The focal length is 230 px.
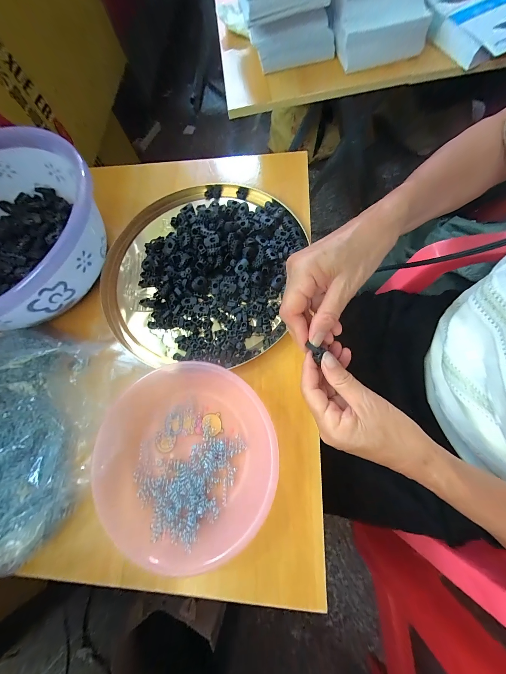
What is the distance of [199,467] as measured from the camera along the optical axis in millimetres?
259

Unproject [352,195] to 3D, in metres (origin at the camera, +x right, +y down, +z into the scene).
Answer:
(0.411, -0.584, 0.966)

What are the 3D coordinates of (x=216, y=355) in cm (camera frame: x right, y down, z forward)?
(-4.6, 2.3, 29.8)

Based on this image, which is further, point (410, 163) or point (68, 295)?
point (410, 163)

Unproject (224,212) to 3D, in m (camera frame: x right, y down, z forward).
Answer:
(-0.043, -0.184, 0.346)

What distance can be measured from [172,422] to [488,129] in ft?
1.533

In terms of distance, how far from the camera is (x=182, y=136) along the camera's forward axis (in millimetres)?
1120

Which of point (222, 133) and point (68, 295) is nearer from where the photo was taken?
point (68, 295)

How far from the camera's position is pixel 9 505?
9.46 inches

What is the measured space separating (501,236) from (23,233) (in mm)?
652

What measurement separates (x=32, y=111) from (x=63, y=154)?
429mm

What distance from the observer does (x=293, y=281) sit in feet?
0.677

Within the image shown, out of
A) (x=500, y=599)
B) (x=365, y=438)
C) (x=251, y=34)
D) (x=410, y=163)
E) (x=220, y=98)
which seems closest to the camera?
(x=365, y=438)

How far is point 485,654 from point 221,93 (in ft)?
6.044

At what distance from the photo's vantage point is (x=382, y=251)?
0.194 metres

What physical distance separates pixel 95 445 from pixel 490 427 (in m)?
0.427

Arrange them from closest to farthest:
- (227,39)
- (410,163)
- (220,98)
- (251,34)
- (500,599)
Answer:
(500,599) → (251,34) → (227,39) → (410,163) → (220,98)

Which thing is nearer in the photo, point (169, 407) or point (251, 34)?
point (169, 407)

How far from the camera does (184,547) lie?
22.7 cm

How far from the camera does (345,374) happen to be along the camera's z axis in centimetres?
21.6

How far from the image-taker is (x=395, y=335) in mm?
383

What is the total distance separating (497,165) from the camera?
245mm

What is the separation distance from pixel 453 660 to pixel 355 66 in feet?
2.905
